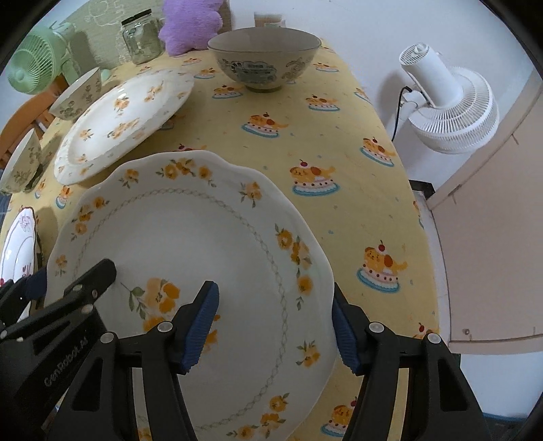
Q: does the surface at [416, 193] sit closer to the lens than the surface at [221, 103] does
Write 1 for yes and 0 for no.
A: 0
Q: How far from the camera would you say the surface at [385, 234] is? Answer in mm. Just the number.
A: 145
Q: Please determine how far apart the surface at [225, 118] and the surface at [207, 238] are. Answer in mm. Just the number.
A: 137
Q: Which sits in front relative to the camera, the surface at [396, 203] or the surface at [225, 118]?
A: surface at [396, 203]
